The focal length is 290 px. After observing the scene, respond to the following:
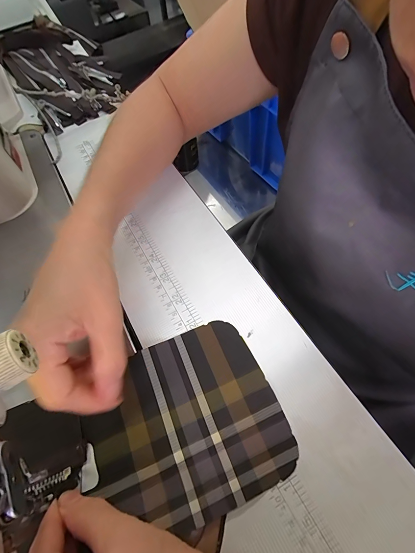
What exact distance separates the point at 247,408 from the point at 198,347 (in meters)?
0.058

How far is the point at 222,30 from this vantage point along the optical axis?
0.253 meters

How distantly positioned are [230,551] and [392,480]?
0.109 meters

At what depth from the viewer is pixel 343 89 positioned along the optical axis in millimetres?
192

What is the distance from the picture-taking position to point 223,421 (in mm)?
207

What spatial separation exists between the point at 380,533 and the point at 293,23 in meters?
0.332

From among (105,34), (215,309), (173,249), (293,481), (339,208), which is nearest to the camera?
(293,481)

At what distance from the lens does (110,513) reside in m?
0.156

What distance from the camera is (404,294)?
0.188 metres

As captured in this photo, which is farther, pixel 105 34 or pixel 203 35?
pixel 105 34

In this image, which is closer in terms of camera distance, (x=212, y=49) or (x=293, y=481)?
(x=293, y=481)

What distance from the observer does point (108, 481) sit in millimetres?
191

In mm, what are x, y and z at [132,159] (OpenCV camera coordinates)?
(-67, -103, 259)

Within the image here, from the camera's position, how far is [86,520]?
0.508 ft

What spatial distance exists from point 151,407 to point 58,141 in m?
0.349

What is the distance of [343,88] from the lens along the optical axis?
19.2 centimetres

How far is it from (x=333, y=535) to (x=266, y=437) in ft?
0.204

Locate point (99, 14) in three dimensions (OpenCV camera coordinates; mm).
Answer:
(-747, -1806, 2022)

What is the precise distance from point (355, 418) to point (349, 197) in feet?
0.509

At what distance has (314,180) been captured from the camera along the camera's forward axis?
8.65 inches

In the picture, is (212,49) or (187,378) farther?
(212,49)

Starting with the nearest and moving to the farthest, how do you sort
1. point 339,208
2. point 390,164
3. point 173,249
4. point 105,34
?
1. point 390,164
2. point 339,208
3. point 173,249
4. point 105,34

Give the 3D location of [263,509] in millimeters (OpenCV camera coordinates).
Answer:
(35, 145, 181)
